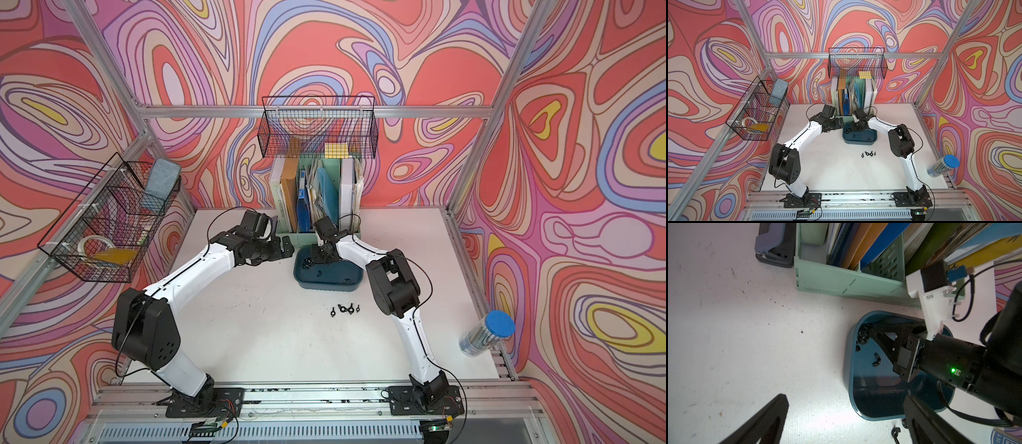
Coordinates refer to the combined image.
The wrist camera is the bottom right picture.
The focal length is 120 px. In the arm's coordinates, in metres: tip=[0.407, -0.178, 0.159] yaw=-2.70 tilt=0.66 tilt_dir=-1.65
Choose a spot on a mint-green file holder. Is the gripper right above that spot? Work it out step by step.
Mint-green file holder: at (830, 282)
Spot straight below the gripper: (818, 368)
Offset right in the picture ≈ 0.009 m
Offset up in the picture ≈ 0.129 m
Picture right, in the arm's axes = (cos(yaw), sin(yaw)) = (cos(-2.70), sin(-2.70)) = (-0.904, -0.427)
Picture up, in the arm's axes = (-sin(yaw), cos(yaw)) = (0.427, -0.904)
Move = offset right * picture right + offset up * picture up = 0.009 * (-0.904, -0.427) + 0.129 * (0.427, -0.904) = (0.047, -0.120) m
Goal = tip + move = (0.407, -0.178) + (0.047, -0.120) = (0.454, -0.298) m
Distance to move = sqrt(0.047^2 + (-0.120)^2) = 0.129 m
Lined up (within 0.02 m)? 0.129 >= 0.02, so no
